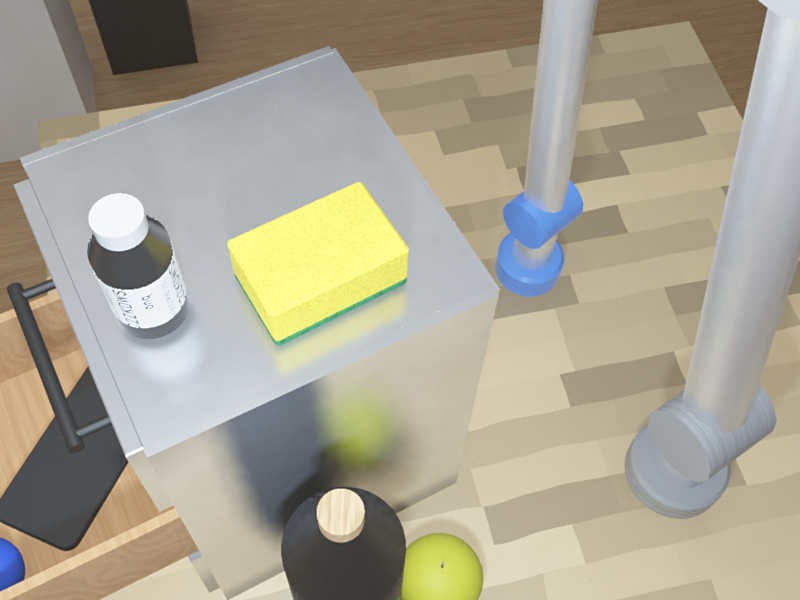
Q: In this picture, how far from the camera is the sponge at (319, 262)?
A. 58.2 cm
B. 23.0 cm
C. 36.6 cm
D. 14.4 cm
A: A
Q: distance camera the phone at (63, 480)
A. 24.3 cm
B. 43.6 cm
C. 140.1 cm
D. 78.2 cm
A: D
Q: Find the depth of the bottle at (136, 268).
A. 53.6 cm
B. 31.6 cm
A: A
